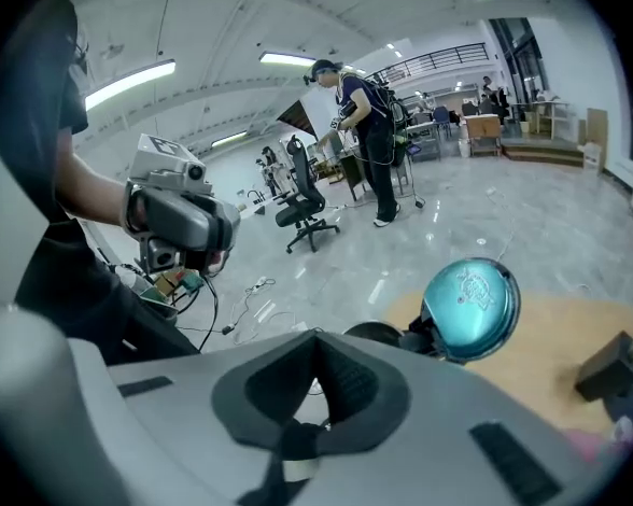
Operator: Is the spot at pixel <221, 301> nearer the camera than the spot at pixel <273, 301>, or is it the reverse?
Robot: It's the spot at pixel <273, 301>.
Operator: Give me the depth of the spot at pixel <230, 160>. Answer in centimeters.
Robot: 425 centimetres.
Operator: is the spot at pixel <432, 137> further away than 500 centimetres from cam
Robot: no
Operator: Which of these two is further from the camera: the spot at pixel <455, 200>, the spot at pixel <196, 286>?
Robot: It would be the spot at pixel <196, 286>.
Operator: Tell me how far into the scene the spot at pixel <432, 218> sits, measured from the camera. Answer in centimeters.
Robot: Somewhere near 137 centimetres.
Operator: Could you tell me how far apart the spot at pixel <432, 218> and the spot at pixel <221, 301> really are (centimeters)?
Robot: Close to 251 centimetres.
